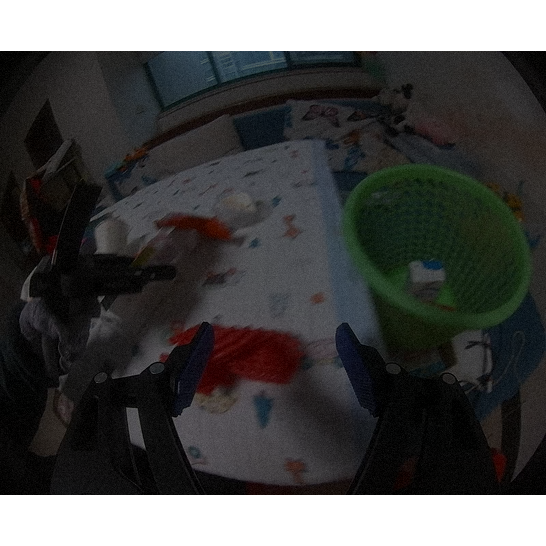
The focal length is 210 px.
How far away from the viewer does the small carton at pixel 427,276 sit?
The camera's distance to the small carton at pixel 427,276 comes out to 11.2 in.
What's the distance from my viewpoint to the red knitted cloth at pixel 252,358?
The red knitted cloth at pixel 252,358 sits 6.1 in from the camera.
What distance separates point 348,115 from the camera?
Point 348,115 has a depth from the camera of 34.7 in.
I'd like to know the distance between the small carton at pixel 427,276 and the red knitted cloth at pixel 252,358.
The straight-line distance between the small carton at pixel 427,276 and the red knitted cloth at pixel 252,358 is 12.0 in.
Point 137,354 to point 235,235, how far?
The estimated distance from point 235,235 to point 137,354 is 8.1 in.
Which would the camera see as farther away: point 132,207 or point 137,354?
Measured from the camera, the farther of point 132,207 and point 137,354 is point 132,207.
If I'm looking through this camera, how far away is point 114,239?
The distance between the lens and point 114,239 is 11.3 in.
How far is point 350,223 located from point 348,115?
In the real scene, point 350,223 and point 348,115 are separated by 43.0 in, point to point.
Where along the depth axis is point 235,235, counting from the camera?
The range from the camera to point 235,235 is 11.4 in.
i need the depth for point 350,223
The depth at point 350,223 is 8.9 in.
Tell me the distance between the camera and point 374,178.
The distance between the lens and point 374,178 is 10.4 in.
